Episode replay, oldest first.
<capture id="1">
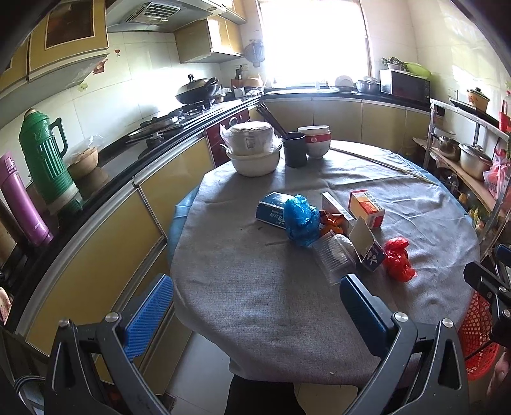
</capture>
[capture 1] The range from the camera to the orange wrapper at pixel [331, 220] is 340 millimetres.
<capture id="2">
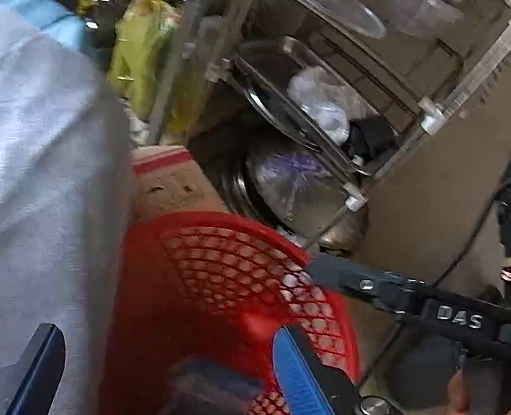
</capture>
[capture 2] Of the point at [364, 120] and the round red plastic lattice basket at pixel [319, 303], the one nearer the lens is the round red plastic lattice basket at pixel [319, 303].
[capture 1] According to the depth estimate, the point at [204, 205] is 527 millimetres from the camera.
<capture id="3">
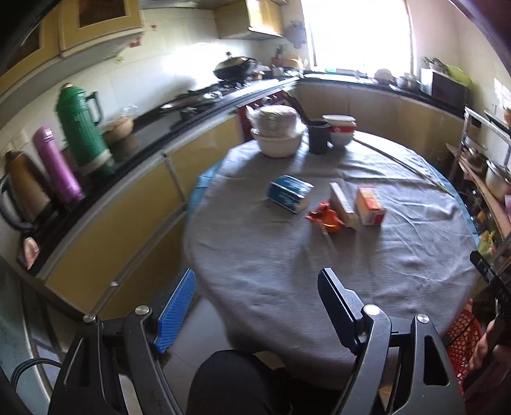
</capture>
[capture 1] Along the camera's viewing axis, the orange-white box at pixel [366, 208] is 354 millimetres out.
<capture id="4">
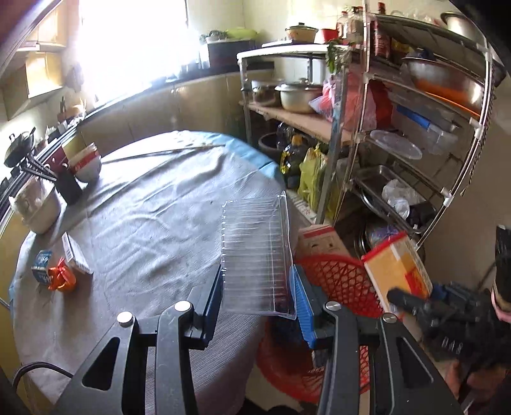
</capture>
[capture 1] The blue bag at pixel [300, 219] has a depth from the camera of 286 millimetres.
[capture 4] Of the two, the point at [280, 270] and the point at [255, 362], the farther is the point at [255, 362].
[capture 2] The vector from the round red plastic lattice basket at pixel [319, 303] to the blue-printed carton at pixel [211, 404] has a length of 135 millimetres.
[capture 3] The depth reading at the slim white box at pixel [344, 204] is 373 millimetres.
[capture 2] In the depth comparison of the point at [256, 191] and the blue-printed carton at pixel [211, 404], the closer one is the blue-printed carton at pixel [211, 404].
